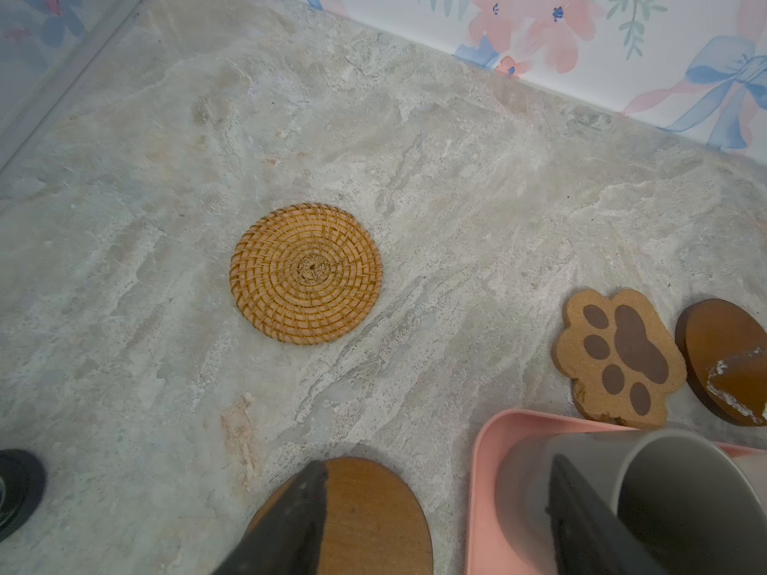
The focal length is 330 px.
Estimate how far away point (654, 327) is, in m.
0.295
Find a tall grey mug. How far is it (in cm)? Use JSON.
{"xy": [671, 485], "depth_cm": 17.2}
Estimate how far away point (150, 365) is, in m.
0.206
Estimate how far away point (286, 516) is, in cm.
7.3
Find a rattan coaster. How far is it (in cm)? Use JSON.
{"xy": [306, 273], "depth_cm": 24.3}
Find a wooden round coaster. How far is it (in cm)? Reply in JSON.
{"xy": [733, 362], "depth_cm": 29.5}
